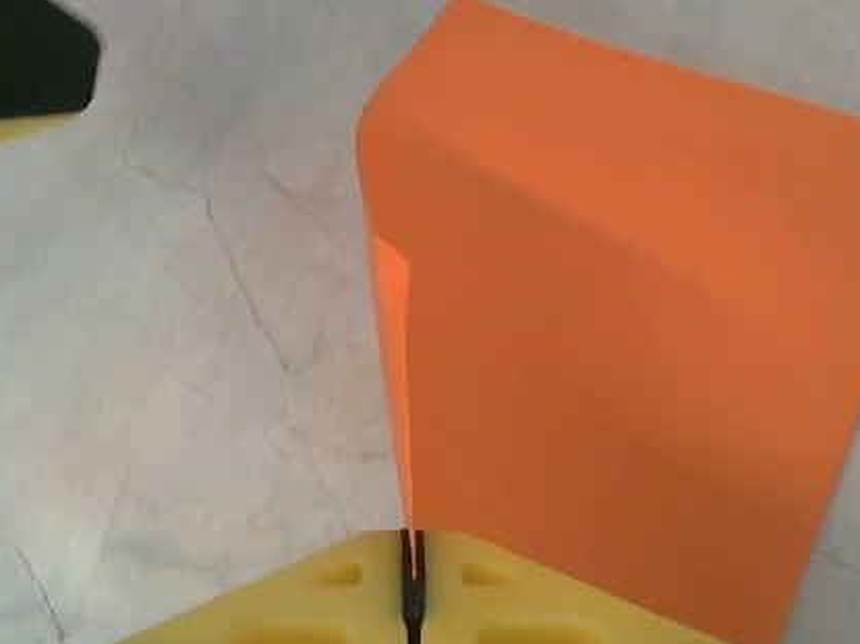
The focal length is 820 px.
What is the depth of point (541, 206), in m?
0.157
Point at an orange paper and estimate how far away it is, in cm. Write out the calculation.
Pixel: (641, 259)
Edges: (370, 240), (859, 407)
Span in the image = √((859 − 370)² + (407 − 240)²) = 517 px
Physical span ≈ 9.6 cm
Depth = focal length × physical span ÷ span in the image = 820 × 9.6 ÷ 517 = 15.2 cm
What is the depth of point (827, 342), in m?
0.126
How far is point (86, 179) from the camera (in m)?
0.227
